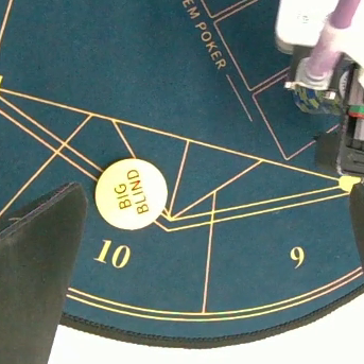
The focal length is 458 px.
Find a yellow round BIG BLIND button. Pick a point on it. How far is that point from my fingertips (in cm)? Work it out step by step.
Where the fingertips would meet: pixel (219, 187), depth ≈ 14.9 cm
Yellow round BIG BLIND button: pixel (130, 193), depth ≈ 32.5 cm
Forward = object depth − fingertip depth = 32.5 − 14.9 = 17.6 cm
Right of the fingertips ≈ -6.5 cm
Down from the fingertips ≈ 2.6 cm
Total distance = √(forward² + right² + down²) = √(17.6² + (-6.5)² + 2.6²) = 18.9 cm
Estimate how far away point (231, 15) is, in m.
0.353
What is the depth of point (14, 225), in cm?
10.2
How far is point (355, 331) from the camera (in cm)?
39.5
